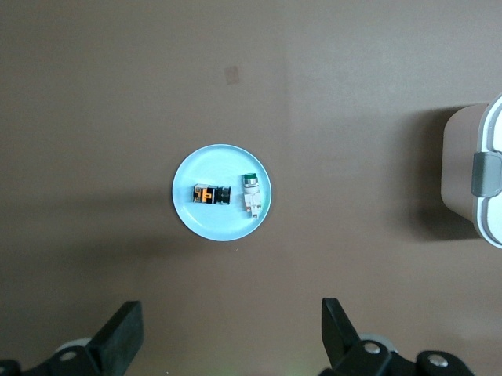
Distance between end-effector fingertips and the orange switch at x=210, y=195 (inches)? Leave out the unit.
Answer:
15.7
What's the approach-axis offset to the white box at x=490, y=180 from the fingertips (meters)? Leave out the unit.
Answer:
0.263
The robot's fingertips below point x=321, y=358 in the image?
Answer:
no
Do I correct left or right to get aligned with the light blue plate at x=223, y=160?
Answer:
left
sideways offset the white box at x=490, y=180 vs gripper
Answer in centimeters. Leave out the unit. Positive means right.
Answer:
+34.1
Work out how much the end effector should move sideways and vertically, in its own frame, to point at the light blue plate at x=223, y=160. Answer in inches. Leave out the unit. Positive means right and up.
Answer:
(-1.8, +3.3)
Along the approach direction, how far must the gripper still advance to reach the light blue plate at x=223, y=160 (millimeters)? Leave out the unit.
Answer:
411
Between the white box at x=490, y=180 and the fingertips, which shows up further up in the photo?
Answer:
the white box at x=490, y=180
